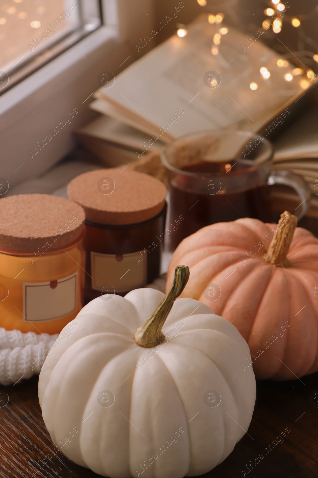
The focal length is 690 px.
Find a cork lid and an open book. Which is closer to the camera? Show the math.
Cork lid: at (117, 196), depth ≈ 50.8 cm
Open book: at (191, 89), depth ≈ 67.0 cm
Comparison: 50.8 < 67.0
Closer: cork lid
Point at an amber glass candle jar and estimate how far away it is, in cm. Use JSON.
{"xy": [120, 228], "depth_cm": 49.3}
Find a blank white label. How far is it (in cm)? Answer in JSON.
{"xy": [118, 271], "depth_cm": 50.3}
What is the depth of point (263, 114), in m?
0.679
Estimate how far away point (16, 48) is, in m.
0.612
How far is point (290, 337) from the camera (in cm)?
44.7
